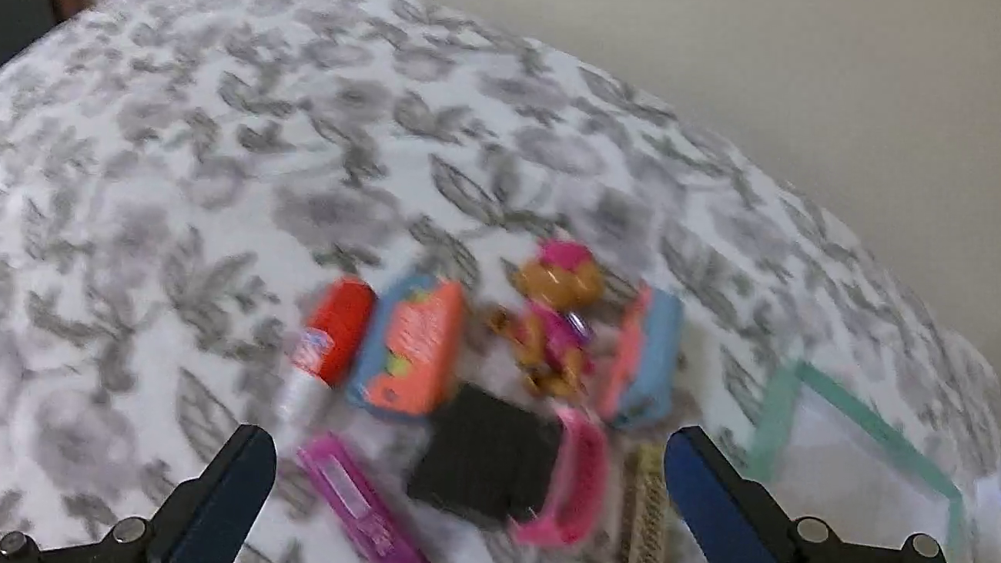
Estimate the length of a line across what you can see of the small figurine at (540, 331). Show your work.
Actual size ≈ 7.6 cm
Edge pixels: (532, 392), (554, 240)
Size in pixels = sqrt((554 - 532)^2 + (392 - 240)^2) = 154 px
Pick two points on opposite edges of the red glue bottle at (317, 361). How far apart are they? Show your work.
Actual size ≈ 2.5 cm
Edge pixels: (294, 350), (345, 374)
Size in pixels = sqrt((345 - 294)^2 + (374 - 350)^2) = 56 px
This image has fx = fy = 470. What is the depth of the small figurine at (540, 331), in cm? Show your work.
Depth = focal length * actual size / size in pixels = 470 * 7.6 / 154 = 23.2 cm
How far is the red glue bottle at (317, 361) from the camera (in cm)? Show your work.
Depth = focal length * actual size / size in pixels = 470 * 2.5 / 56 = 21.0 cm
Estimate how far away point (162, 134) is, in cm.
28.4
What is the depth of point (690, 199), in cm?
31.6
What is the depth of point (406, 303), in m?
0.219
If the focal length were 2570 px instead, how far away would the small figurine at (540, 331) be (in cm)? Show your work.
Depth = focal length * actual size / size in pixels = 2570 * 7.6 / 154 = 126.8 cm
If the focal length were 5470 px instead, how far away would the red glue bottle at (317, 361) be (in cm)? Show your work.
Depth = focal length * actual size / size in pixels = 5470 * 2.5 / 56 = 244.2 cm
